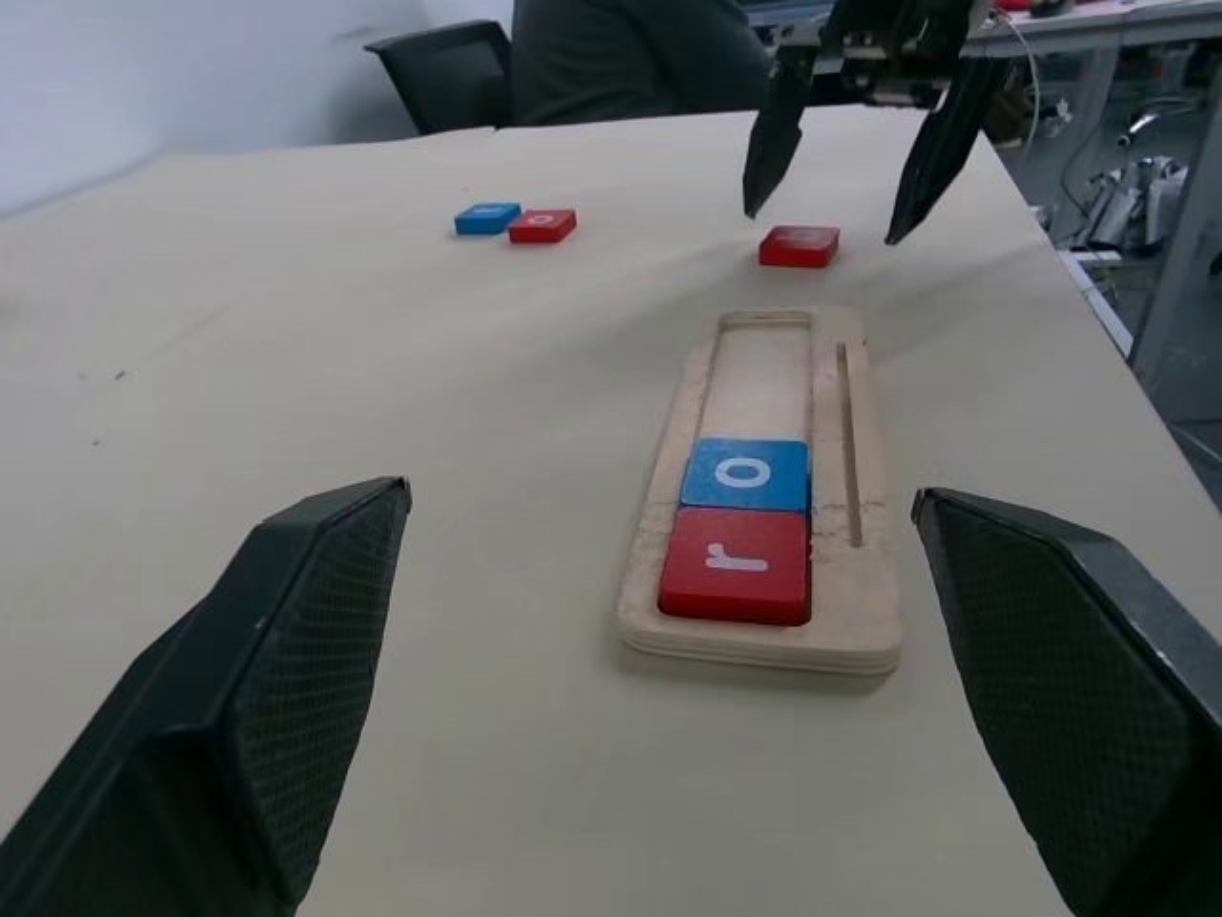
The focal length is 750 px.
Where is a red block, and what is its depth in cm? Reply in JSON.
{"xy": [736, 562], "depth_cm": 16.9}
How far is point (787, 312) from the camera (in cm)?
28.5
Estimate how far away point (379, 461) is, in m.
0.244
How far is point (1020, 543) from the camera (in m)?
0.078
